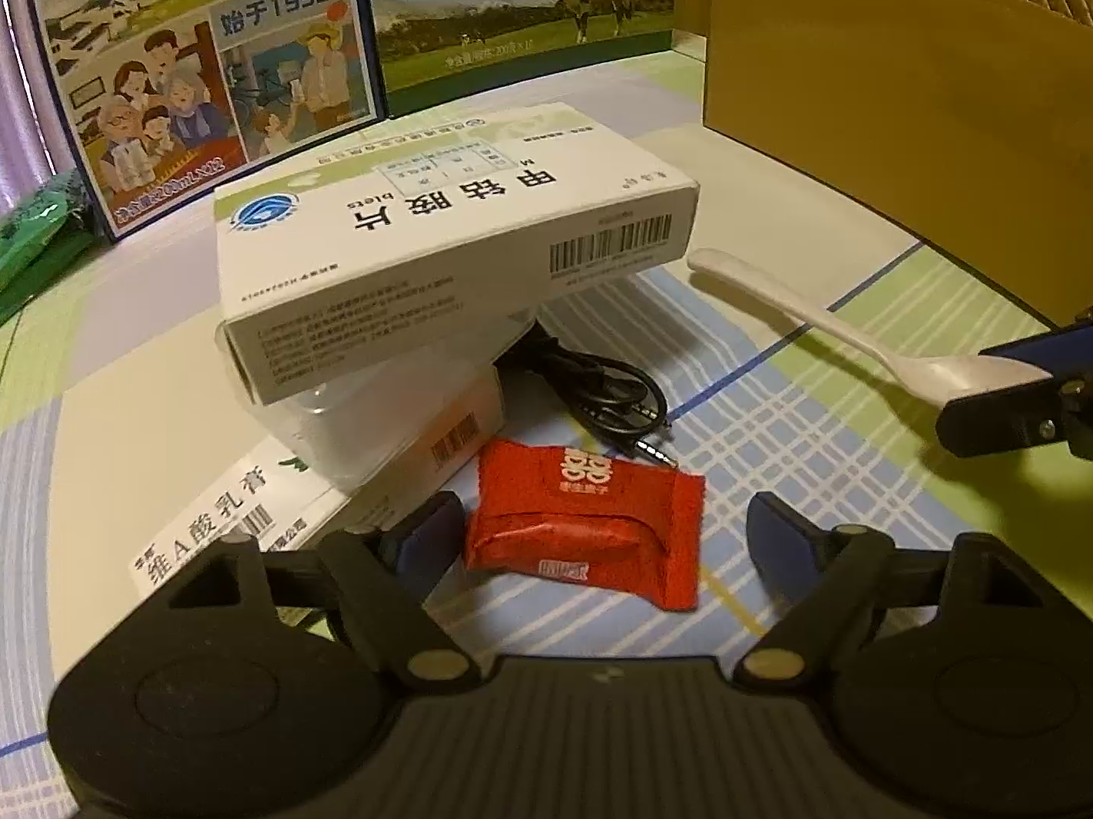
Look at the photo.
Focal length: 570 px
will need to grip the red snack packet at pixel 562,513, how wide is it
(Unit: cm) 3.5 cm
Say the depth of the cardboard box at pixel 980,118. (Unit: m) 0.199 m
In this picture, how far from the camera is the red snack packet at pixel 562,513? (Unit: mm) 143 mm
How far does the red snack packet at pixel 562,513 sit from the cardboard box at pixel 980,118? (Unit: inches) 9.4 in
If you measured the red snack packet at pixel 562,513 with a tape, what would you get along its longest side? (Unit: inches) 2.4 in
